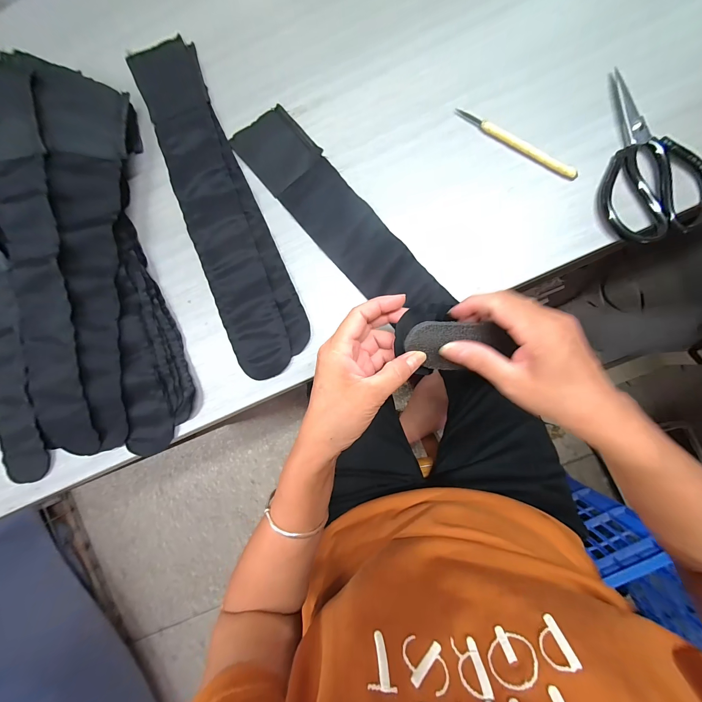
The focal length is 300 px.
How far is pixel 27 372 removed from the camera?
13.20 inches

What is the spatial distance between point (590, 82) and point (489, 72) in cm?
10.6

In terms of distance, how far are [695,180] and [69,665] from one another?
164.6 centimetres

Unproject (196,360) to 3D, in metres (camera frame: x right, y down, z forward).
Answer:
(-0.181, 0.011, 0.350)

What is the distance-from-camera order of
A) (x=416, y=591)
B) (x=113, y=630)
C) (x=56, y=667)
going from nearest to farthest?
(x=416, y=591), (x=56, y=667), (x=113, y=630)

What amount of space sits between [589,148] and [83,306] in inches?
22.82

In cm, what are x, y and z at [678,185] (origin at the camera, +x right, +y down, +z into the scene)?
(33.0, -16.7, 30.1)

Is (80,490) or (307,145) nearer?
(307,145)

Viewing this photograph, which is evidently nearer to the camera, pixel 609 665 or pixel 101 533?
pixel 609 665

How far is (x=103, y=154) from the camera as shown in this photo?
0.330m

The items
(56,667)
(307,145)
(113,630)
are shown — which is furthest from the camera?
(113,630)

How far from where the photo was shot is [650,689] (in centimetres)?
17.0

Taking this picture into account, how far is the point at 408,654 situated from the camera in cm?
20.5

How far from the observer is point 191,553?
109.0 centimetres

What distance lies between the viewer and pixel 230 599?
28.7 cm

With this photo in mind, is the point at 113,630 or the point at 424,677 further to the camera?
the point at 113,630

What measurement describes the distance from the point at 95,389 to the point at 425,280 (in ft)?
1.263

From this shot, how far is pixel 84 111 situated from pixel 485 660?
0.621 meters

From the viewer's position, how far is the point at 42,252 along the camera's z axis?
0.315m

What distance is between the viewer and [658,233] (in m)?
0.304

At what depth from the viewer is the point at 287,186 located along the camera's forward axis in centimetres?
34.7

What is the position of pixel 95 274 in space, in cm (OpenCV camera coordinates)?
(-28.1, -8.5, 32.9)

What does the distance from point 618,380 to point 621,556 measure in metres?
0.550
